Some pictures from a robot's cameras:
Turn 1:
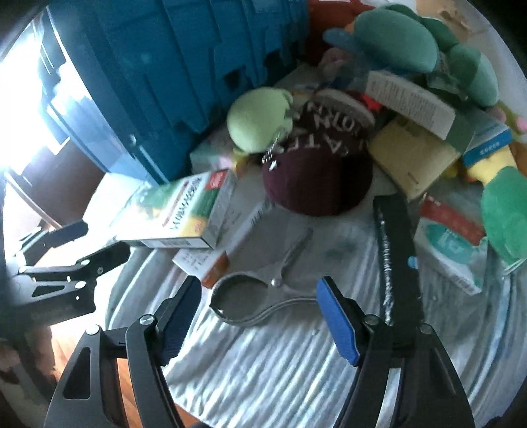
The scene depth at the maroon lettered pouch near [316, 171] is 16 cm.
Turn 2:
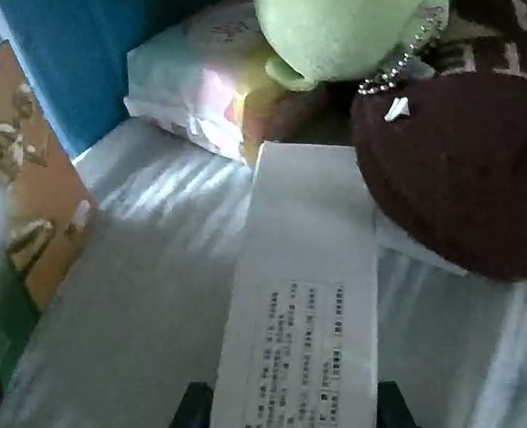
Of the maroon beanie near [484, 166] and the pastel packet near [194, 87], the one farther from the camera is the pastel packet.
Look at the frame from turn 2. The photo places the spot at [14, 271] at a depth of 13 cm.
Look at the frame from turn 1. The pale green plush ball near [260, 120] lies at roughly 16 cm from the camera.
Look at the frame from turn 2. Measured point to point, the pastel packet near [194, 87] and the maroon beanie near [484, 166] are 11 cm apart.
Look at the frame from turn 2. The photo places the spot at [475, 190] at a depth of 11 cm.
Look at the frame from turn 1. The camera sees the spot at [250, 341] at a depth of 15 cm.
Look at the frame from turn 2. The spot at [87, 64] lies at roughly 18 cm from the camera.
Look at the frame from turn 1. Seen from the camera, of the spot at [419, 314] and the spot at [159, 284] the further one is the spot at [159, 284].
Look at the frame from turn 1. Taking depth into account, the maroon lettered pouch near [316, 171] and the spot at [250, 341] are 15 cm apart.
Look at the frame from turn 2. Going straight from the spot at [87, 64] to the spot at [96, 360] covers 12 cm.
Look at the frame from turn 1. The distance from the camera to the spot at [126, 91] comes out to 10 cm.
